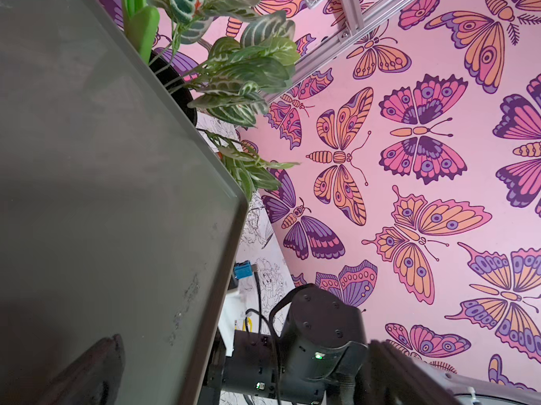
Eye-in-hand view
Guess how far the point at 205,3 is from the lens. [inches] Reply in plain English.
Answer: The distance from the camera to the point at 205,3 is 9.0 inches.
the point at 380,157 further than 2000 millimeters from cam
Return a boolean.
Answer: false
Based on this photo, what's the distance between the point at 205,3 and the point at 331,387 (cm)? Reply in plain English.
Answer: The Euclidean distance from the point at 205,3 to the point at 331,387 measures 32.7 centimeters.
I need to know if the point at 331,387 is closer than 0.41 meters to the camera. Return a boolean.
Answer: true
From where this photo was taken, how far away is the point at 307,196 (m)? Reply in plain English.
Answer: The depth of the point at 307,196 is 0.751 meters.
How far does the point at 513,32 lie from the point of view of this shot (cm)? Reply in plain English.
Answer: In this image, the depth of the point at 513,32 is roughly 56.5 centimeters.
